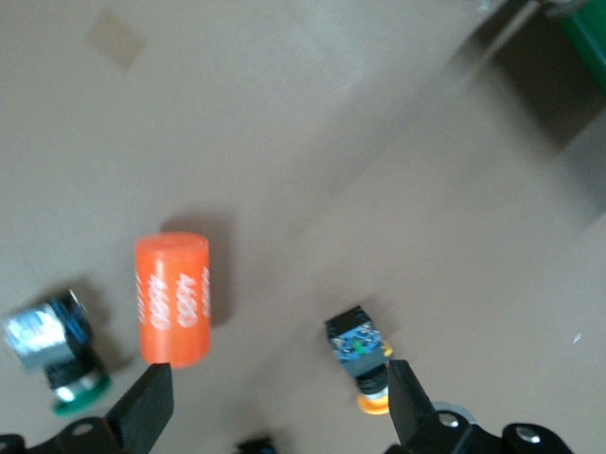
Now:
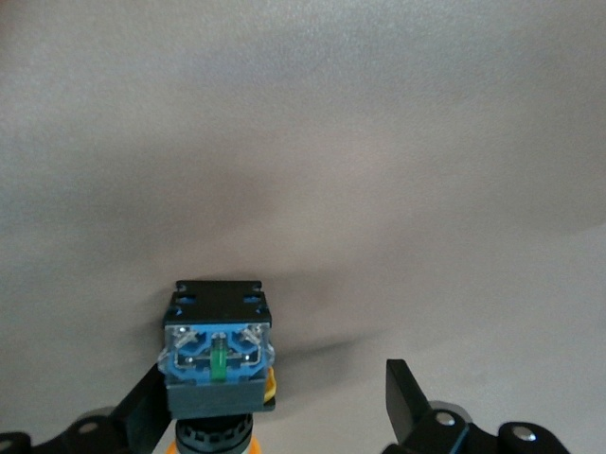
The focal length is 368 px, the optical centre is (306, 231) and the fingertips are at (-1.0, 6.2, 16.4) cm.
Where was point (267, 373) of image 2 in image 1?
[381, 342]
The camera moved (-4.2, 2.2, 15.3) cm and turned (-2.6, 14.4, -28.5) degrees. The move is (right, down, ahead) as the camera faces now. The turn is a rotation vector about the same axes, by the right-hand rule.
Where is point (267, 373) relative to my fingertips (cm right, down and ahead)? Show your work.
Match in image 1: (381, 342)
Lens distortion: small
Corrected for the turn = (381, 342) rotated by (2.6, -14.4, 28.5) degrees = (234, 324)
Disparity in y = 324 - 373 = -49 px
Pixels from centre = 324 - 231 = 93 px
Depth = (focal length * move down - pixels from centre * move ahead) / disparity = (368 * 2.2 - 93 * 15.3) / (-49) = (809.6 - 1422.9) / (-49) = -613.3 / (-49) = 12.5 cm
Right of the camera = (x - centre x) * depth / focal length = (267 - 306) * 12.5 / 368 = -1.3 cm
Down from the camera = (y - centre y) * depth / focal length = (373 - 231) * 12.5 / 368 = 4.8 cm
From the fingertips = (right, down, depth) - fingertips = (-1.3, 4.8, 12.5) - (-1.0, 6.2, 16.4) = (-0.3, -1.4, -3.9) cm
Would the fingertips close on that exact spot? maybe
